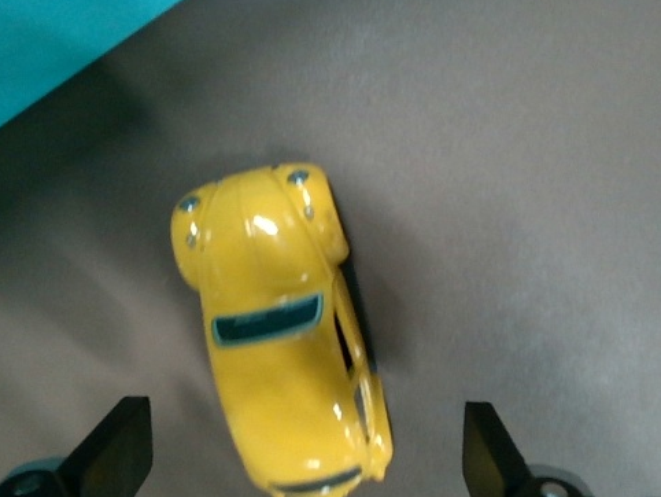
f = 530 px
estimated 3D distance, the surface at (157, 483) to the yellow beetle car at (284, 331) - 0.091 m.
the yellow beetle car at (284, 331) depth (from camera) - 0.142 m.
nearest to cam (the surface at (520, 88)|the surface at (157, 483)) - The surface at (520, 88).
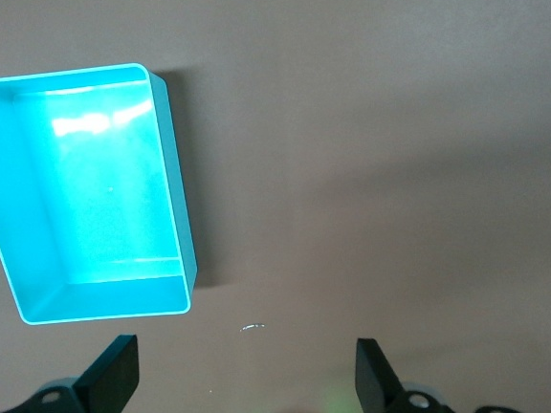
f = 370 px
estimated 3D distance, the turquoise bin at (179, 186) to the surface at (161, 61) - 0.172 m.
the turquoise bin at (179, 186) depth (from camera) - 0.527 m.
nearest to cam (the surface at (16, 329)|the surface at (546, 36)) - The surface at (546, 36).
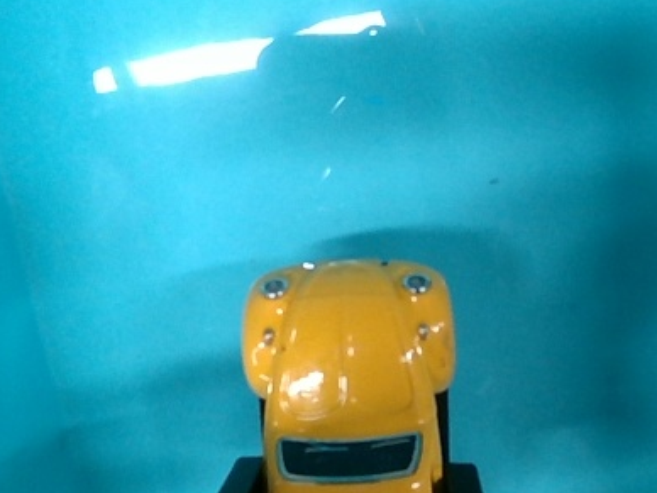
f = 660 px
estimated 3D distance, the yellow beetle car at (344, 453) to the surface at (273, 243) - 0.077 m.
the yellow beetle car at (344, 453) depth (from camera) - 0.133 m.
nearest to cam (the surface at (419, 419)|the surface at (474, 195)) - The surface at (419, 419).
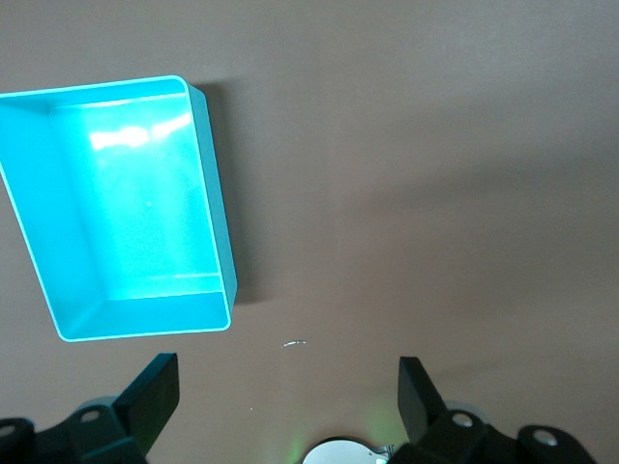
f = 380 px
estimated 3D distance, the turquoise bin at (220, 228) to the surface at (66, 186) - 0.243 m.
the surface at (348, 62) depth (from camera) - 0.494 m.
